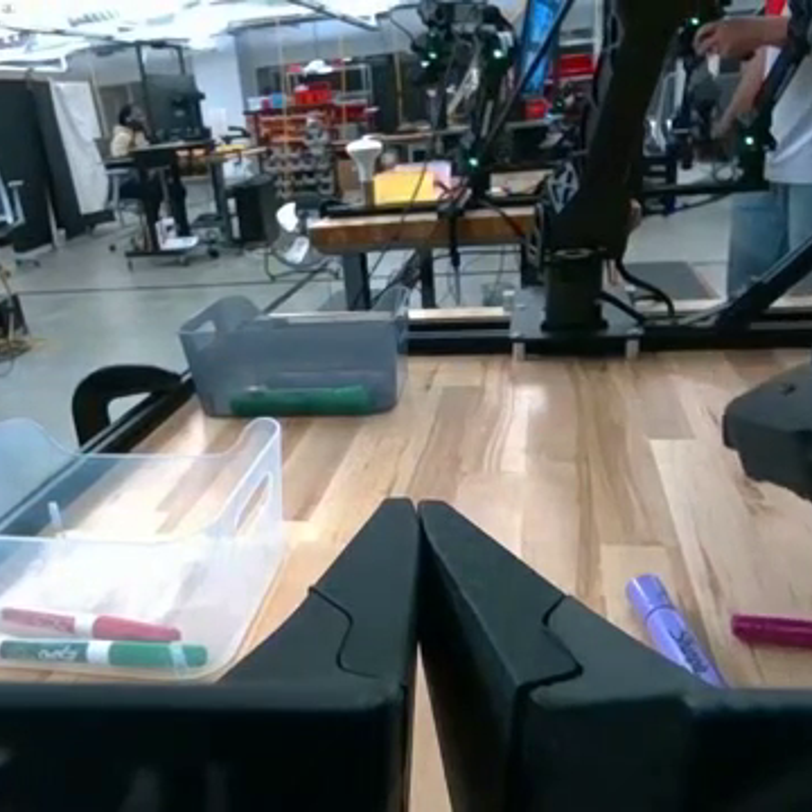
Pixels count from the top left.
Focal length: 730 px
1. Seen through the front of a slide of this image, which side holds the green marker at (95, 652), left or right?
A. right B. left
B
2. From the camera's view, the space between the green marker at (95, 652) and the purple marker at (673, 634) lies on which side of the green marker at (95, 652), left or right?
A. right B. left
A
3. Would the purple marker at (673, 634) be in the half of this photo touching the neighbouring image if the neighbour went on the left?
A. yes B. no
B
